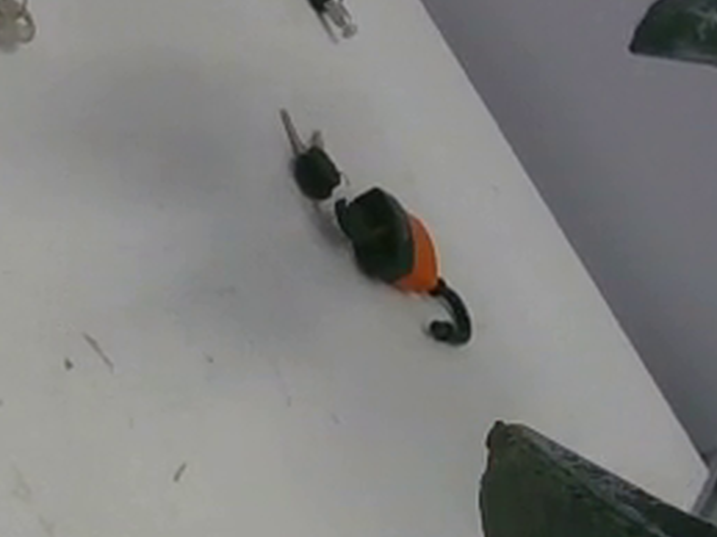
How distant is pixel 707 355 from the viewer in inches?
32.08

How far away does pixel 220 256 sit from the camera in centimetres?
45.1

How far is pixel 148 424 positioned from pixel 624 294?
20.92 inches

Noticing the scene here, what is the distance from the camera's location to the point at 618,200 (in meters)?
0.817

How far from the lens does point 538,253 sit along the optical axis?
734 mm

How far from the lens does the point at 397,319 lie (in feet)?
1.781

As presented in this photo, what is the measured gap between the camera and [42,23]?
433mm

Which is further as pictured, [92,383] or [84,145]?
[84,145]

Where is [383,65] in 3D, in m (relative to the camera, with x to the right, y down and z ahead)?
(0.013, -0.126, 0.692)

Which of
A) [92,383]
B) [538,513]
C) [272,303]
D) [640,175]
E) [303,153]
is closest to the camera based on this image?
[538,513]

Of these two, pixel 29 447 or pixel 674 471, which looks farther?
pixel 674 471

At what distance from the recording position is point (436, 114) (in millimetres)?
716

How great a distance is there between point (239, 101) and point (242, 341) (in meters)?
0.147

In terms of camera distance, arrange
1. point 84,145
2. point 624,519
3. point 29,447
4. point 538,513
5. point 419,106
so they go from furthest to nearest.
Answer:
1. point 419,106
2. point 84,145
3. point 29,447
4. point 538,513
5. point 624,519

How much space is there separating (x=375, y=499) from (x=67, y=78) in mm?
212

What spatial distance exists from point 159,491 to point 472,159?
41.9 cm

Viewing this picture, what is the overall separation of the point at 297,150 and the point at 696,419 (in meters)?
0.423

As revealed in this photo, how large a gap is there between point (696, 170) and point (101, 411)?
1.814ft

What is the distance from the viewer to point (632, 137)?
2.645 feet

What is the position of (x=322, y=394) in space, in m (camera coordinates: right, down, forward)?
(-0.016, 0.053, 0.459)

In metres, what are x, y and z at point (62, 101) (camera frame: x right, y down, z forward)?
(-0.116, -0.066, 0.417)

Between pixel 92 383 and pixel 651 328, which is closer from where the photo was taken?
pixel 92 383

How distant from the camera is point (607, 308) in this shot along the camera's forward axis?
0.784 metres
